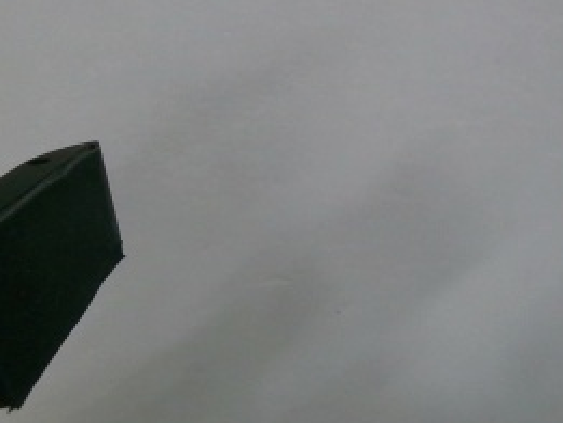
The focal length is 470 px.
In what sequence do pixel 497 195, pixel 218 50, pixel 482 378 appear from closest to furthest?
1. pixel 482 378
2. pixel 497 195
3. pixel 218 50

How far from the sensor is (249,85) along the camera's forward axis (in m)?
0.184

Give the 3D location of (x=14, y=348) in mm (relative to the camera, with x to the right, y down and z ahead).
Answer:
(-35, 18, 64)

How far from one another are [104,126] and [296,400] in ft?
0.389

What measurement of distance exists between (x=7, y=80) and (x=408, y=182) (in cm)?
15.7

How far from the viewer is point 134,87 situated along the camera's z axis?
0.606ft

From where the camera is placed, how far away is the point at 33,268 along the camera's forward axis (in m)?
0.068

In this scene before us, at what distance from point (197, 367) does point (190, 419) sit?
1.4 centimetres

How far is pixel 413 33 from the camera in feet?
0.628

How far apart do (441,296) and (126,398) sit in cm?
10.2

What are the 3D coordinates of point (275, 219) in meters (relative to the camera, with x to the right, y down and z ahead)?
(-0.002, 0.003, 0.163)

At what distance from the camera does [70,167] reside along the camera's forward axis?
7.7cm

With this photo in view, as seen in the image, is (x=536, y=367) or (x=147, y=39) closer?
(x=536, y=367)

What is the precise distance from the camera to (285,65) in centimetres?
18.7

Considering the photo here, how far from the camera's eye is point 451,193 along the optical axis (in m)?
0.164

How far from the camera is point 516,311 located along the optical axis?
0.147 m

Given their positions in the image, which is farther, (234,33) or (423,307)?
(234,33)

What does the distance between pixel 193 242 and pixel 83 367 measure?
5.0 cm

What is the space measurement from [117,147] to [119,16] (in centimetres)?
6.3

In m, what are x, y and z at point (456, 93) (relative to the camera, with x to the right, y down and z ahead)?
(0.070, -0.047, 0.180)

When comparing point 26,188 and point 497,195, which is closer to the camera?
point 26,188

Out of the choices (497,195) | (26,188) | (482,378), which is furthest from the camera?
(497,195)

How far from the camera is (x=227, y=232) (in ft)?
0.529
